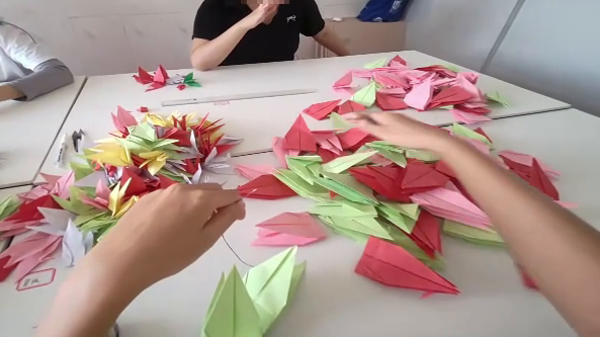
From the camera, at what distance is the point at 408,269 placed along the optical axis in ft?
1.430

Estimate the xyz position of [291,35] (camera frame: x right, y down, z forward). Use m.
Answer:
(-0.025, -0.661, 1.102)

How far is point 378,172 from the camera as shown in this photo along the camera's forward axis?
21.59 inches

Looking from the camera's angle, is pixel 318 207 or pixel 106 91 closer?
pixel 318 207

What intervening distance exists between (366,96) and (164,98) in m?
0.538

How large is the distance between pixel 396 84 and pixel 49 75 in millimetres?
980

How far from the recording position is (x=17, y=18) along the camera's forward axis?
137.7 centimetres

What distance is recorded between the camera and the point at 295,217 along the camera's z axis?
19.27 inches

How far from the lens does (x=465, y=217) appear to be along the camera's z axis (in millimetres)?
530

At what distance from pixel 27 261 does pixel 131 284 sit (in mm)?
311

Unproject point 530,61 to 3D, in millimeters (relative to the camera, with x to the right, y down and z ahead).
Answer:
(1066, -666, 1517)

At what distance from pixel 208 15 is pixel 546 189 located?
1.083m

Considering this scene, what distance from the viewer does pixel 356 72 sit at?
3.313 feet

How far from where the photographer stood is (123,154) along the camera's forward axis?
0.494m

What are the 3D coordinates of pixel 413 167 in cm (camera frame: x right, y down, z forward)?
(18.0, -0.8, 55.6)

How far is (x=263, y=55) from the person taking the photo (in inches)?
43.24

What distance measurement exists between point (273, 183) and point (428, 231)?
229 mm

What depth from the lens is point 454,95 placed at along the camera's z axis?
2.694ft

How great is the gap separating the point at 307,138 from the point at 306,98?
0.946 ft
